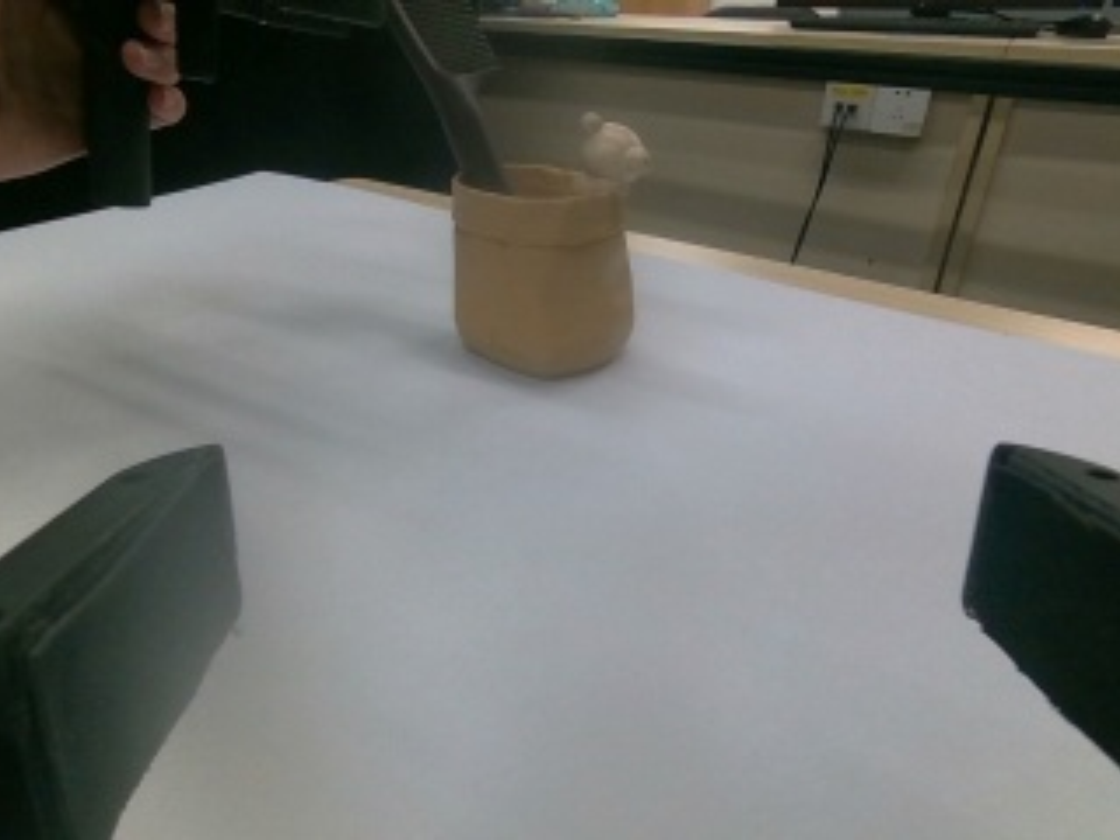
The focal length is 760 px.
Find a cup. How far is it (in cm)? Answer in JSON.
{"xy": [544, 267], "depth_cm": 31.4}
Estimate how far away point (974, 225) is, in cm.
132.5
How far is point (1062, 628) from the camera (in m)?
0.08
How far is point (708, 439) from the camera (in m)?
0.30
